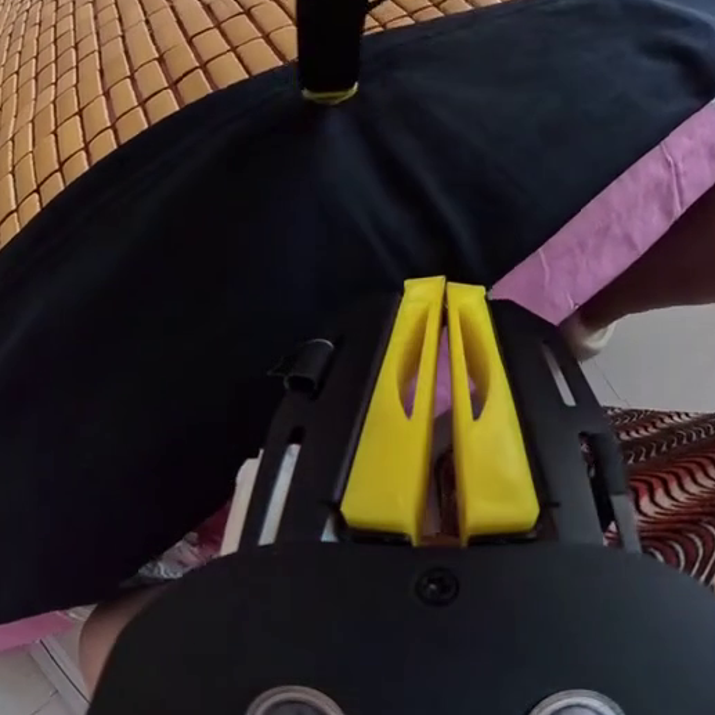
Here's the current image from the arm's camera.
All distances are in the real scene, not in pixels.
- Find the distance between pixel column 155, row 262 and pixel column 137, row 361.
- 50 mm
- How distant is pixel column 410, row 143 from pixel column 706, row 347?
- 934 mm
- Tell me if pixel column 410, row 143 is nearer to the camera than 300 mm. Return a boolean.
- true
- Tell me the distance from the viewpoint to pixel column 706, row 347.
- 671 mm
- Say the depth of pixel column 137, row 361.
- 188 mm
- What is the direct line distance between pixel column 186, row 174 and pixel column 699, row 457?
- 441 mm
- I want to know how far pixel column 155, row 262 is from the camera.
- 189 mm
